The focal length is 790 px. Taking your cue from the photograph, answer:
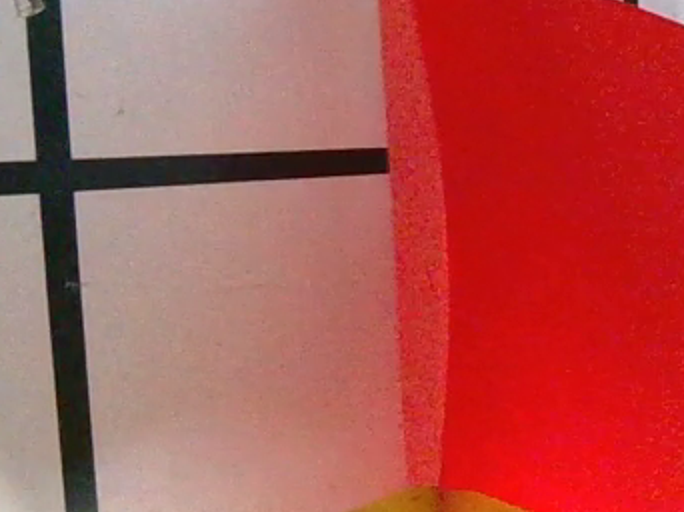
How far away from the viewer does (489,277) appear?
118mm

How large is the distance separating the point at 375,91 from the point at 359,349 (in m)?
0.040

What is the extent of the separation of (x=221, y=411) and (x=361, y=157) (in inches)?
1.66

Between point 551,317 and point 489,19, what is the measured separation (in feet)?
0.149

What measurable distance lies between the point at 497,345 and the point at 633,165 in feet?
0.109

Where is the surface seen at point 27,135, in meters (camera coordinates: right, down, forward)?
(-0.037, -0.014, 0.097)

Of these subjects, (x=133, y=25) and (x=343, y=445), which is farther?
(x=343, y=445)

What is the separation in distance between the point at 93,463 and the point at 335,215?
47mm

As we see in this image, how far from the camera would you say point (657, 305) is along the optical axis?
0.359 ft

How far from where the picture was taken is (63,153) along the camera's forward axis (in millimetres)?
100

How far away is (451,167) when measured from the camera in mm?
120

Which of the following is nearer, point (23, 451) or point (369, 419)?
point (23, 451)

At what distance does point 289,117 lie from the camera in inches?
4.43

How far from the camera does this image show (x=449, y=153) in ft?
0.392

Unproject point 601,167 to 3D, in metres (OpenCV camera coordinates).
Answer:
(0.038, -0.013, 0.112)

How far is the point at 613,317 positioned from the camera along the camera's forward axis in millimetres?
112

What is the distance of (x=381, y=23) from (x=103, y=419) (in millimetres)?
68

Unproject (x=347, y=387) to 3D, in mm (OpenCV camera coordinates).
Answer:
(1, 20, 124)

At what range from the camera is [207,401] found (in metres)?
0.113

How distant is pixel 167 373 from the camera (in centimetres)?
11.0
